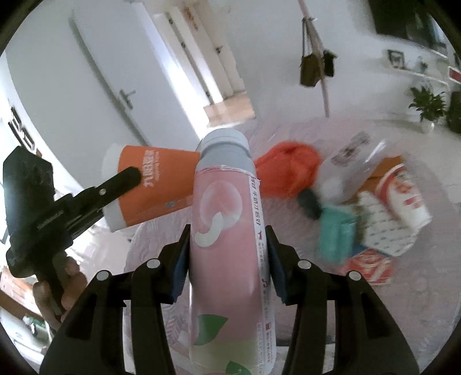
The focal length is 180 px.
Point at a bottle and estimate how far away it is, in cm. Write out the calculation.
Pixel: (228, 231)
Edge pixels: (188, 252), (267, 251)
Size in pixels = √((267 - 188)² + (252 - 251)²) = 79 px
Real size ≈ 4.5 cm
Distance from the camera = focal length · real size / size in pixels = 180 · 4.5 / 79 = 10.3 cm
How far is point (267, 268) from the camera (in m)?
0.092
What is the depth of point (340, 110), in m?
1.286
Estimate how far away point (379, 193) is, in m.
0.148
